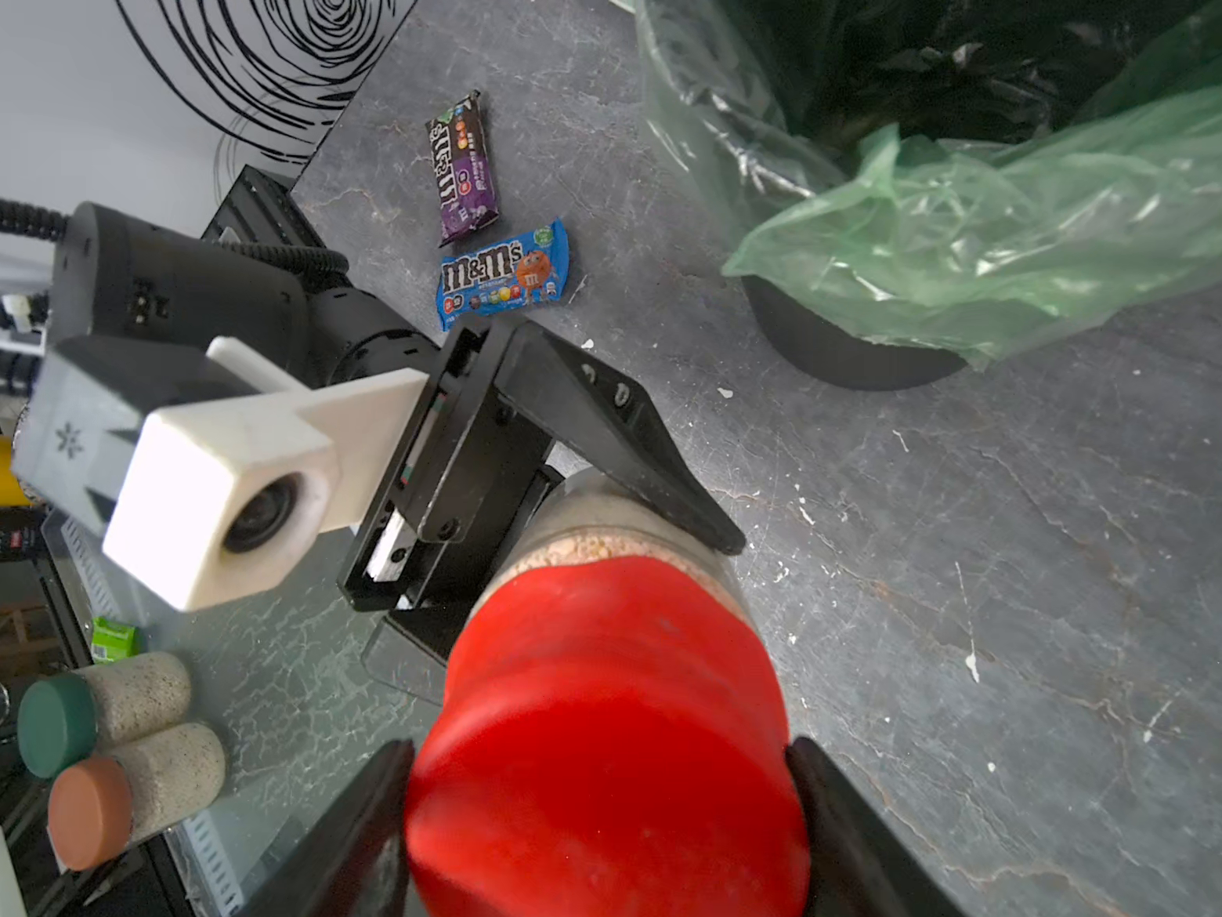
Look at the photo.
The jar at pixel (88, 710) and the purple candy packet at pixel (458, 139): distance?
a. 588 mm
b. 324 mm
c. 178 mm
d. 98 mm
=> a
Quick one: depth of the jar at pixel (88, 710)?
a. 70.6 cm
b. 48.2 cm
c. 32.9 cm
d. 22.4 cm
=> b
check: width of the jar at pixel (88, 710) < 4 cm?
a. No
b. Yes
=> a
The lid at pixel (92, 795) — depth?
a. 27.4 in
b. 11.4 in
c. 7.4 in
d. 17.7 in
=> d
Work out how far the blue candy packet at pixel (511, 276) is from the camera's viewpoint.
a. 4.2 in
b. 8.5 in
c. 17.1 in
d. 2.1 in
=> c
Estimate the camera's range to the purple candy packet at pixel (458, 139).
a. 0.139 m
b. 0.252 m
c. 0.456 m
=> c
